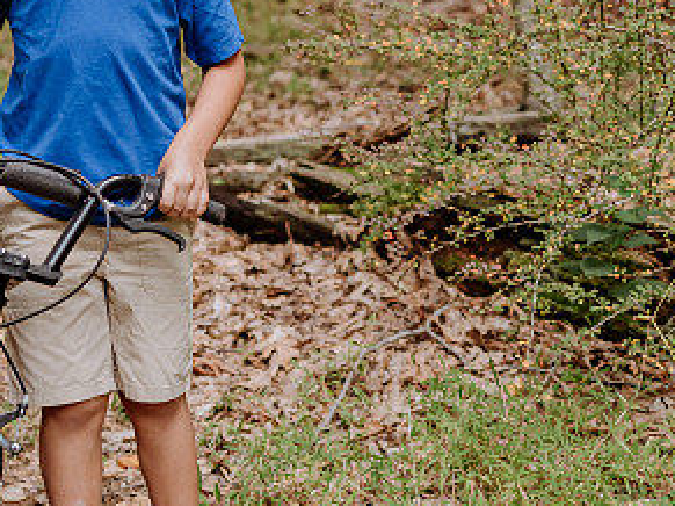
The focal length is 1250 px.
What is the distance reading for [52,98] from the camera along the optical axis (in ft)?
9.95

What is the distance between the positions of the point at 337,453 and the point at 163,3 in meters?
1.72

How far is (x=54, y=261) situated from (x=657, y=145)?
225 cm

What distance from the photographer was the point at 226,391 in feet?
15.3

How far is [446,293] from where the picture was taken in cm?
502

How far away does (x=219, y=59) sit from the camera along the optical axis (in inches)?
125

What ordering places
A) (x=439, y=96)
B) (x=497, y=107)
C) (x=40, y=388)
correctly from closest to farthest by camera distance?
(x=40, y=388) < (x=439, y=96) < (x=497, y=107)

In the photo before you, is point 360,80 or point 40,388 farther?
point 360,80

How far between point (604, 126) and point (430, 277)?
3.63ft

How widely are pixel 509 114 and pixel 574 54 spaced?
1401mm

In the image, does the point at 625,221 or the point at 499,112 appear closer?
the point at 625,221

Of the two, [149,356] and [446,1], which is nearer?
[149,356]

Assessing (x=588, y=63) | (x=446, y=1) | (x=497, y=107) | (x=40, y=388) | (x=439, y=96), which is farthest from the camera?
(x=446, y=1)

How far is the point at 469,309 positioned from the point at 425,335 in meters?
0.24

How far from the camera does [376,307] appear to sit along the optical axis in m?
5.03

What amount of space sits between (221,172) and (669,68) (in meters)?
2.42

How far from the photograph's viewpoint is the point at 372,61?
6.76 metres

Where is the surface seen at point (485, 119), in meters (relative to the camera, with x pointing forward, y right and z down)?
(5.76, 0.69, -0.62)

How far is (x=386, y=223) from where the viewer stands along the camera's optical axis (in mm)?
5180

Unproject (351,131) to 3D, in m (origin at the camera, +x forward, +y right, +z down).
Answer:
(6.09, 0.07, -0.60)

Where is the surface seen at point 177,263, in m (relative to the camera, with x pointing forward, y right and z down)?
(3.25, -0.41, 0.02)

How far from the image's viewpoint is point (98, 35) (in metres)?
2.98

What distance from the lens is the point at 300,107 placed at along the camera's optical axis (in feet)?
24.2
